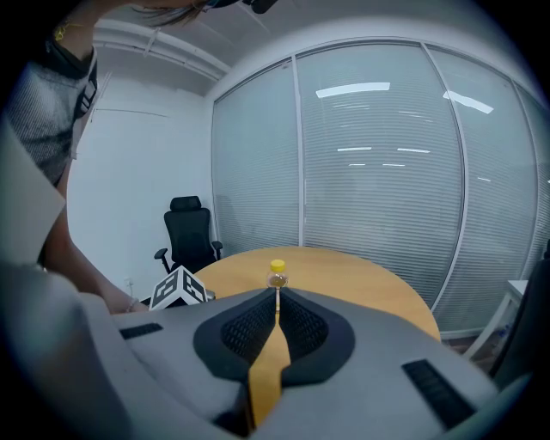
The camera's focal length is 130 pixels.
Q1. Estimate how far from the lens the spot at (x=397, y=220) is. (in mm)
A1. 595 mm.

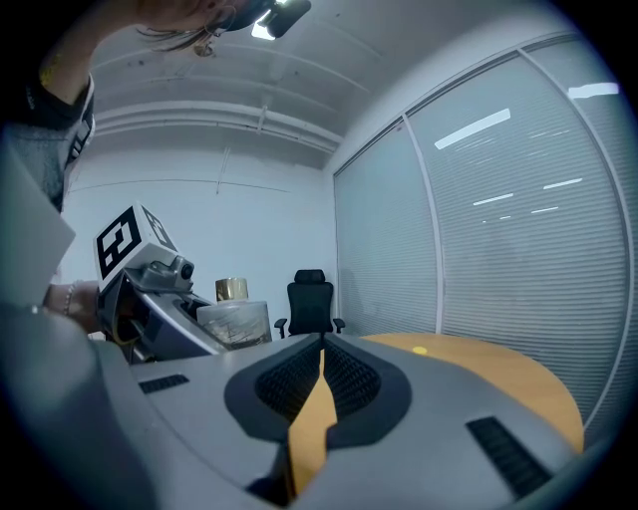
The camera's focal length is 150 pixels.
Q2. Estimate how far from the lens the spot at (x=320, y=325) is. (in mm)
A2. 1551 mm.

